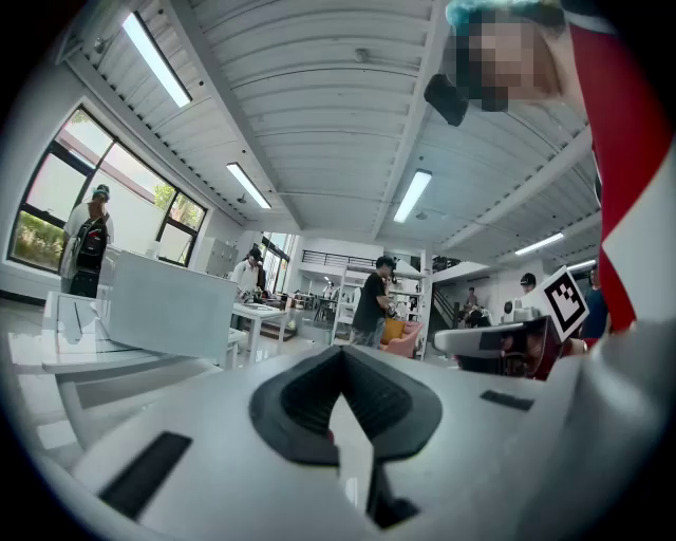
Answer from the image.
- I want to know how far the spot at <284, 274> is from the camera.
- 5.346 m
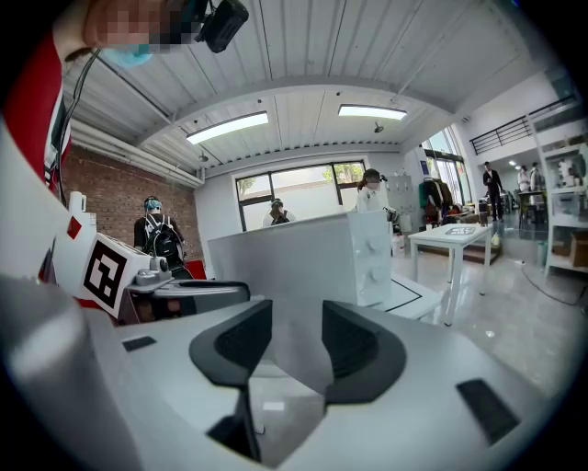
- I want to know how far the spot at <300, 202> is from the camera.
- 3.489 m
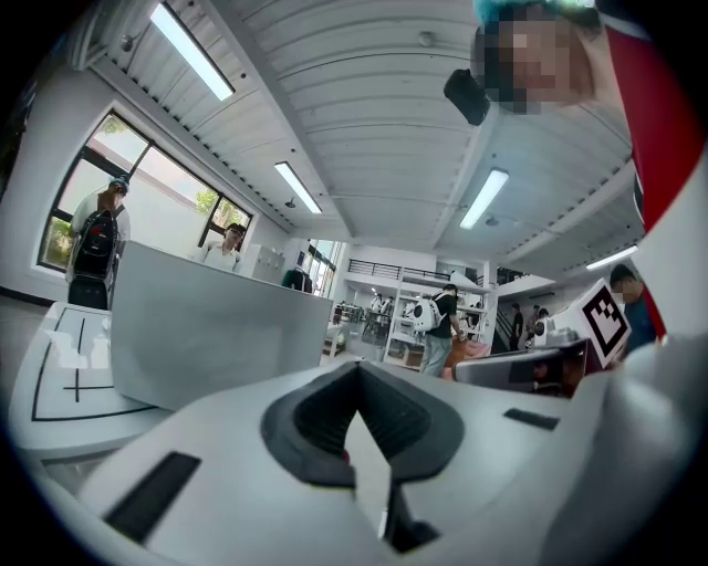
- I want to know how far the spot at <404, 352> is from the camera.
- 3.125 m
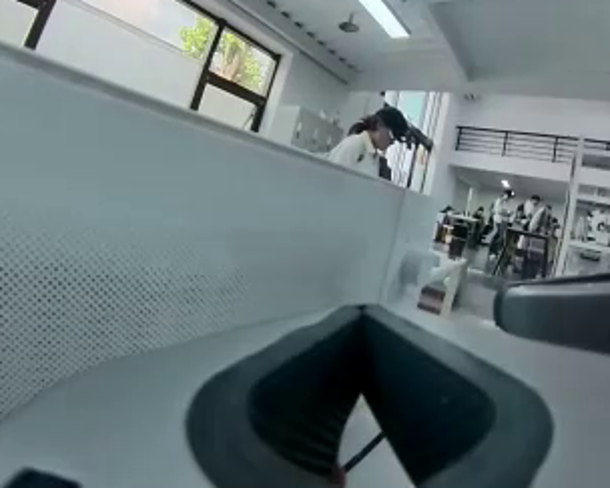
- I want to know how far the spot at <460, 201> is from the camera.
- 4.533 m
